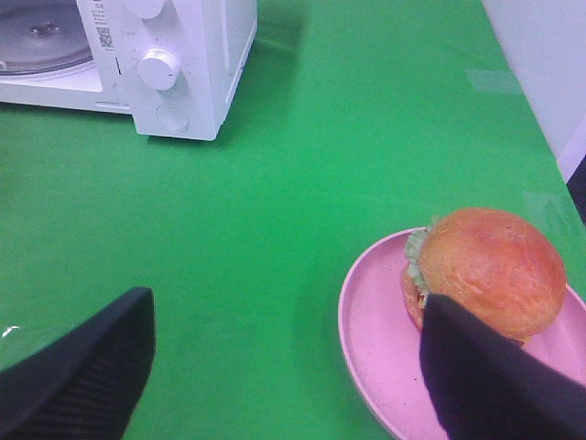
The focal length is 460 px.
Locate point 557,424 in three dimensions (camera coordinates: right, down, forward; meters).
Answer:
(0.038, 0.032, 0.066)

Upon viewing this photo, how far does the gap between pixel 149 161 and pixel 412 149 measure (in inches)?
11.93

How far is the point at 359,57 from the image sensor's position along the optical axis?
680 millimetres

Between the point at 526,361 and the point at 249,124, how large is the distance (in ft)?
1.655

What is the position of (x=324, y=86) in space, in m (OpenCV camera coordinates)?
(0.043, -0.159, 0.626)

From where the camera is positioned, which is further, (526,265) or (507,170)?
(507,170)

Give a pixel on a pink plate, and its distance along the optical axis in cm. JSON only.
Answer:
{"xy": [375, 340], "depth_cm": 36.8}

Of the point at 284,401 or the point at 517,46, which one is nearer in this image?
the point at 284,401

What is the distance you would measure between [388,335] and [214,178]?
24.6 centimetres

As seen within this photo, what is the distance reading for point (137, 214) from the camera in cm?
46.1

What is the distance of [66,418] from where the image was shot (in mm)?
71

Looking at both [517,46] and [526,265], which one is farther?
[517,46]

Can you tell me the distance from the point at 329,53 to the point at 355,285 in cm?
41.7

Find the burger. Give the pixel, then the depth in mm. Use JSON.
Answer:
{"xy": [485, 269], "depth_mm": 305}

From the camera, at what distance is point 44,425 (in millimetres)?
64

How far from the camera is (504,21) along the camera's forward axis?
71.7 cm

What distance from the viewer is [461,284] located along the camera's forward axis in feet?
1.028

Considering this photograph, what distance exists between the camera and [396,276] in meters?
0.408

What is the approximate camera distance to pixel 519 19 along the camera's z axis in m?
0.670
